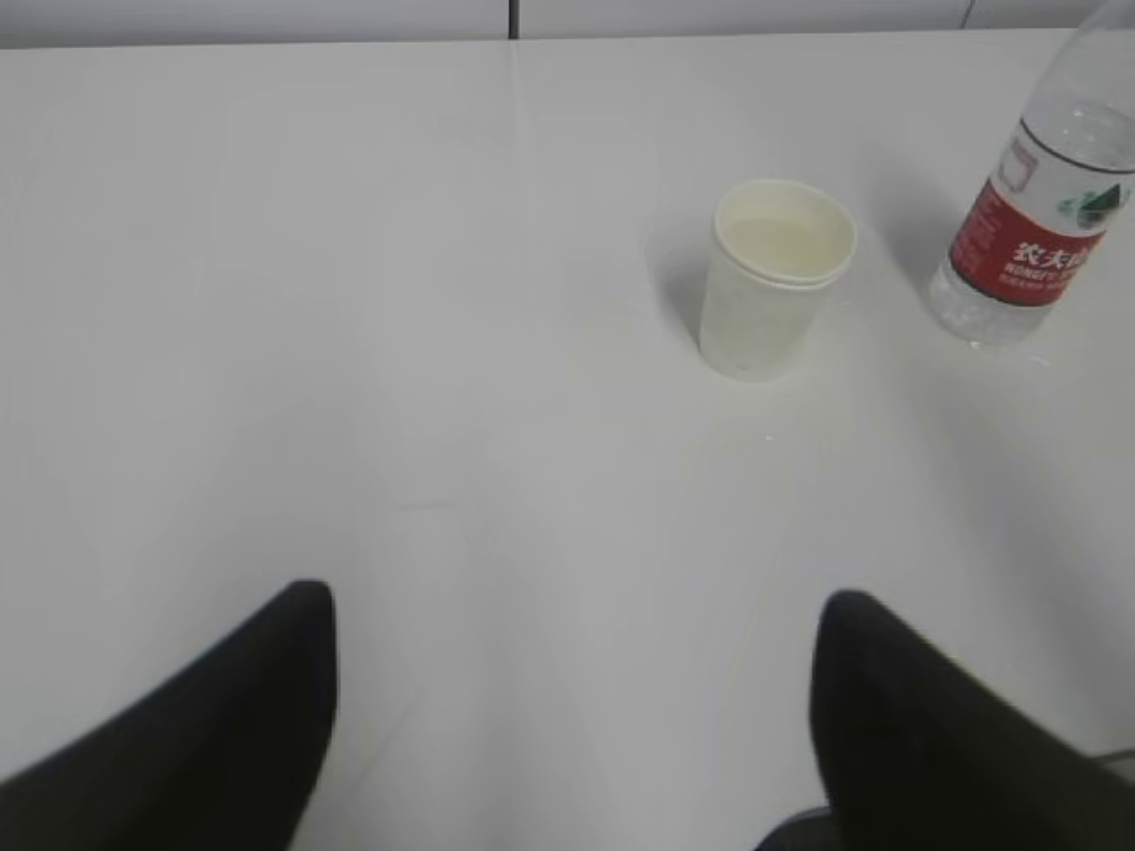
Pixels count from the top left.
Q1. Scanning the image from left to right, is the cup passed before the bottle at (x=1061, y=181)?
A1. yes

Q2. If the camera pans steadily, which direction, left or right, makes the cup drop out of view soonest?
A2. left

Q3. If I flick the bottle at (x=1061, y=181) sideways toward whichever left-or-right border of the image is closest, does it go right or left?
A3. right

